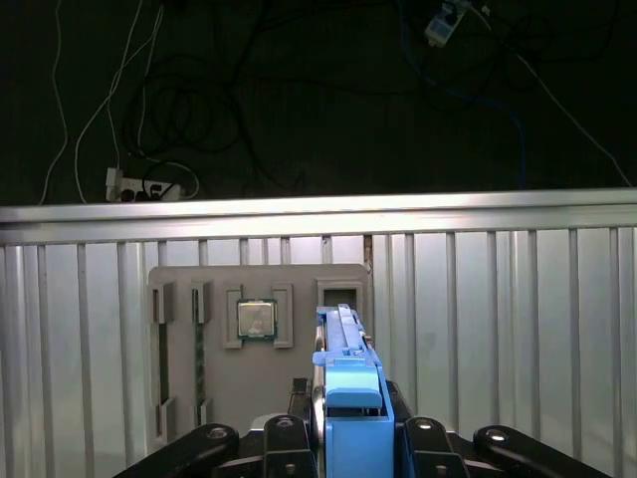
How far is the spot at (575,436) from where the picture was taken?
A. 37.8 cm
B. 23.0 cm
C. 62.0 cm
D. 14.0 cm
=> A
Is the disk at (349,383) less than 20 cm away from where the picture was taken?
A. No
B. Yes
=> B
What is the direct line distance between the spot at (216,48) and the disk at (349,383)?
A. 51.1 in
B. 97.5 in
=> A
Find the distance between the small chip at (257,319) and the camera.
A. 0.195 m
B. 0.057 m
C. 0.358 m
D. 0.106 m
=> C
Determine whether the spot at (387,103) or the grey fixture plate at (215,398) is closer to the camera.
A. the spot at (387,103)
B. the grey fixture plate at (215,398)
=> B
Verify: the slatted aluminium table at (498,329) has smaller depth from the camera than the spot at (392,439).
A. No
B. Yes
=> A
